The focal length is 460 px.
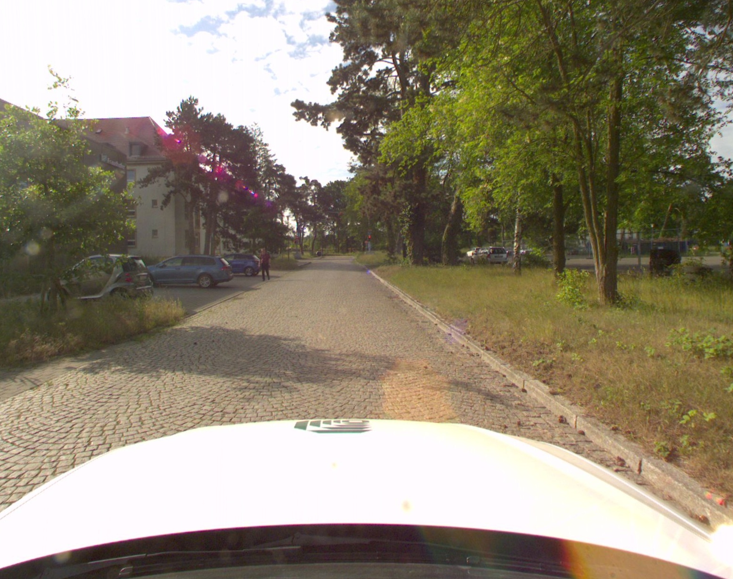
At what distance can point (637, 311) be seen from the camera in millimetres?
8417

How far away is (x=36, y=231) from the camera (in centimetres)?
846

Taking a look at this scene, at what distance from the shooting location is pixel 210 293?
1750 centimetres

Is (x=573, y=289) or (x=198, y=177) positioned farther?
(x=198, y=177)

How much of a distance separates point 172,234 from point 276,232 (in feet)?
54.6

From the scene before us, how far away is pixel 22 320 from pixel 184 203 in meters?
48.9

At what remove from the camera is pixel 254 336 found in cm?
838

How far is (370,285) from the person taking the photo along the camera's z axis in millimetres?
20966

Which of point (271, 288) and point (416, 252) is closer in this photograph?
point (271, 288)

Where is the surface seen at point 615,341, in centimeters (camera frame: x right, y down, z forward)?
(314, 62, 629)

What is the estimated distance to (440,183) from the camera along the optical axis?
35.7 metres

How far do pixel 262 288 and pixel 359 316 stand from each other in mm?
9778

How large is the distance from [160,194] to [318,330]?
4847cm

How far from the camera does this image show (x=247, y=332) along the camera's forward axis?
347 inches

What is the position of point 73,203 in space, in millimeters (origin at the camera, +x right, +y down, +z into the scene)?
(-6703, -1918, 9751)

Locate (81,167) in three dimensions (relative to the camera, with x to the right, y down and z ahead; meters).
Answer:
(-6.39, -2.67, 9.49)

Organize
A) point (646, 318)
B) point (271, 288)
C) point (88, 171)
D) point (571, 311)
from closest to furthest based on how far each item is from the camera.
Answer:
point (646, 318) < point (571, 311) < point (88, 171) < point (271, 288)

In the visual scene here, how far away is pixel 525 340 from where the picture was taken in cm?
686

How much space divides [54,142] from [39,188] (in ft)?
4.00

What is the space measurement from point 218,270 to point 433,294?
34.4ft

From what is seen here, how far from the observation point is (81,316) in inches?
326

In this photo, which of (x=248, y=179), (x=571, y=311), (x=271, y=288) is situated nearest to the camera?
(x=571, y=311)

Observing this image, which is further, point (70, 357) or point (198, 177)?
point (198, 177)
